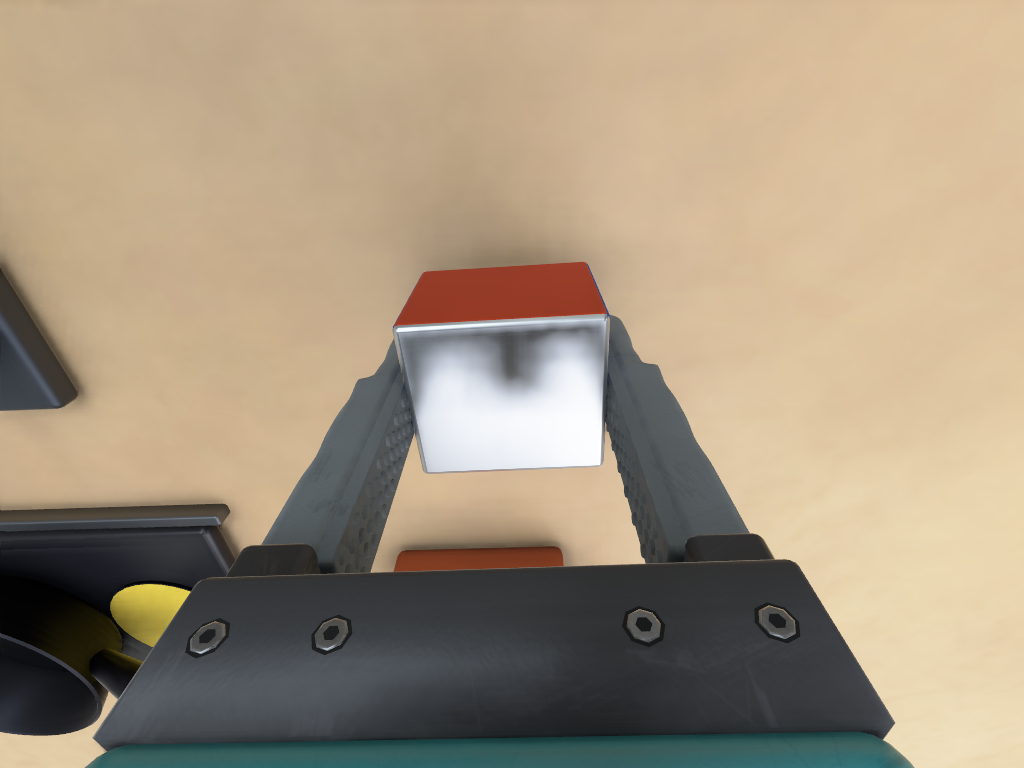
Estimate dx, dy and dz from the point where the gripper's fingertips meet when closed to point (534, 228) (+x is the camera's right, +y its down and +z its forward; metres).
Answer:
(0.010, -0.047, 0.019)

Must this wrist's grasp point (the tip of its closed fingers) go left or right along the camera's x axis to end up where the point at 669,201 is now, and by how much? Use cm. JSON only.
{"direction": "right", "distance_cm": 6.2}

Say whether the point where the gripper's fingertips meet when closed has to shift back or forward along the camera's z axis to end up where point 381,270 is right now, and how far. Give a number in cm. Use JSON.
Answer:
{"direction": "forward", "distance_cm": 2.9}

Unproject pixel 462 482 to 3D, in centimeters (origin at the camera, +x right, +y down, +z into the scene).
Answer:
(-2.7, 5.4, 25.6)

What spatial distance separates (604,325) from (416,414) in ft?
0.185

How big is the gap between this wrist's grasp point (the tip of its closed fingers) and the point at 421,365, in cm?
5.2

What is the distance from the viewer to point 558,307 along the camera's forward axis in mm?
119

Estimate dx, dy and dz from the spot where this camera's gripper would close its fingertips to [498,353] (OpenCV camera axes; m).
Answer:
(-0.003, 0.008, -0.048)

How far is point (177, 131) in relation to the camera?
171 mm

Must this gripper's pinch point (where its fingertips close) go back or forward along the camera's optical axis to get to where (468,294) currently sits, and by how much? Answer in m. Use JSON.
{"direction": "back", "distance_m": 0.036}

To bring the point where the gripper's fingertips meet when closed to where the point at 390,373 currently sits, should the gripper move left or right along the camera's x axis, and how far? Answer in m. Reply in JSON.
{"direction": "left", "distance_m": 0.034}

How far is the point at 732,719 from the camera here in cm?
4.6

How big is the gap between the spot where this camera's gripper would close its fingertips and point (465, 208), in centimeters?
5.8

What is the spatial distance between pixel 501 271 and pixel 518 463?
0.060 metres

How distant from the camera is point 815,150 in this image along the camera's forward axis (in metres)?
0.171

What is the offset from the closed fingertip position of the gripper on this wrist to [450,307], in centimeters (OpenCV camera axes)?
(-1.6, -0.5, -4.4)

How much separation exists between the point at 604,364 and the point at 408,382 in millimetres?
52

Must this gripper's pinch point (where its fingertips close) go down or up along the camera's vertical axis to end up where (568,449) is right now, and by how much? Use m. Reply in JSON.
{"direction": "down", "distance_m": 0.034}

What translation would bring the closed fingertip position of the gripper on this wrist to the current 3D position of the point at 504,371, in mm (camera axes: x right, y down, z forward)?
(-1, 12, -45)

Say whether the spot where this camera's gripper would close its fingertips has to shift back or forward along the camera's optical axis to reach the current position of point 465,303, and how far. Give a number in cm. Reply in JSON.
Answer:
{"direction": "back", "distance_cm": 4.2}
